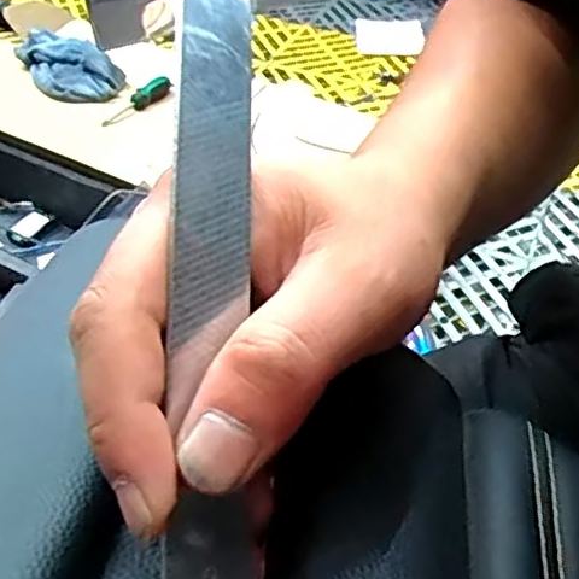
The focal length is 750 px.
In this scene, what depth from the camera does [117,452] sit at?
0.159m

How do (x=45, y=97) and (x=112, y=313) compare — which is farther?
(x=45, y=97)

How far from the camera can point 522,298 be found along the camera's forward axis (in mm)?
398

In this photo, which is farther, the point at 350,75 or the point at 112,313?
the point at 350,75

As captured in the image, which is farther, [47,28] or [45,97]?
[47,28]

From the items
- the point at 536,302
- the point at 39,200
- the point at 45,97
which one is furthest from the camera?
the point at 45,97

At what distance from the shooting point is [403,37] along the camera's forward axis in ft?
5.566

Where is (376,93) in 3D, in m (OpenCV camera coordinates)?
(0.172, -0.385, 1.447)

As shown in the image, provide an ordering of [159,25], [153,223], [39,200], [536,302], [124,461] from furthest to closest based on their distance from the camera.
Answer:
1. [39,200]
2. [159,25]
3. [536,302]
4. [153,223]
5. [124,461]

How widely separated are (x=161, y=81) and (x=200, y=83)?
4.207ft

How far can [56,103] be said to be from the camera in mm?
1315

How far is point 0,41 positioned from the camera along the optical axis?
1590 millimetres

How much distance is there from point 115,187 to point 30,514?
0.807 m

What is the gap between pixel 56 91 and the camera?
1.356 m

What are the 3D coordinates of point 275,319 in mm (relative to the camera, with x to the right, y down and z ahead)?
(-3, 7, 170)

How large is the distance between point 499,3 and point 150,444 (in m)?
0.278

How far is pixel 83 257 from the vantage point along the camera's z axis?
32.3 cm

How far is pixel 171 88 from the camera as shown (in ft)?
4.708

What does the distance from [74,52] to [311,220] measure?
1395mm

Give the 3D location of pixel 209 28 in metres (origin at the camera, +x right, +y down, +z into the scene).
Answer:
(-0.020, -0.067, 0.192)

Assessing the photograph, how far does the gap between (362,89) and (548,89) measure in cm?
116.0

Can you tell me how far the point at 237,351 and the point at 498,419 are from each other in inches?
5.16

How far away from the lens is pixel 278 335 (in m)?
0.166
